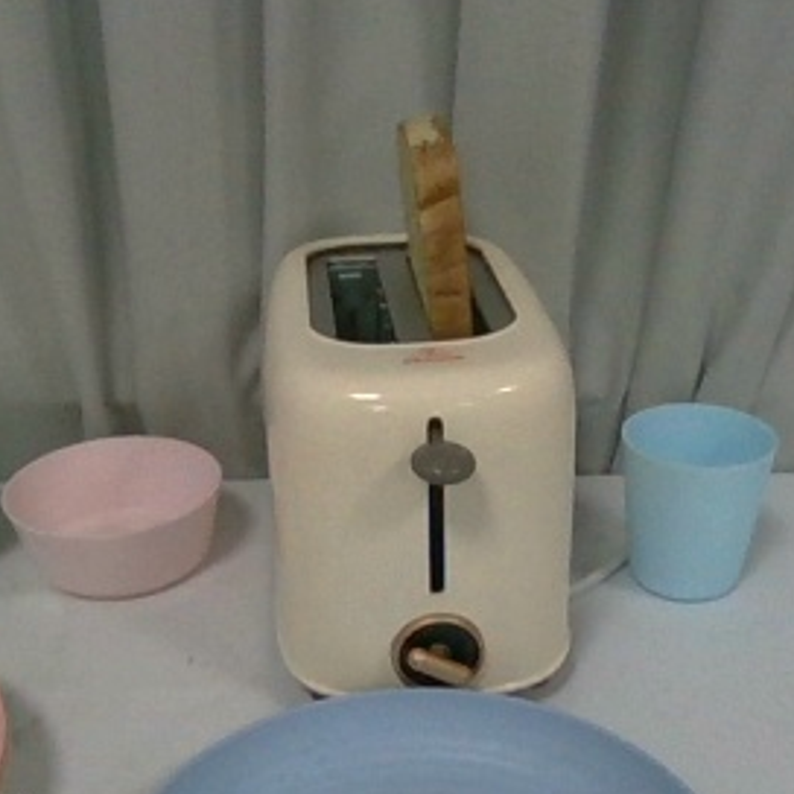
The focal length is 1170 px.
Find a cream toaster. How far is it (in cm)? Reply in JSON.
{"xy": [418, 451], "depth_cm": 44.6}
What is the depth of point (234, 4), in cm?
57.0
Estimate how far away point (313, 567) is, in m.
0.49
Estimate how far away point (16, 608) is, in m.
0.62
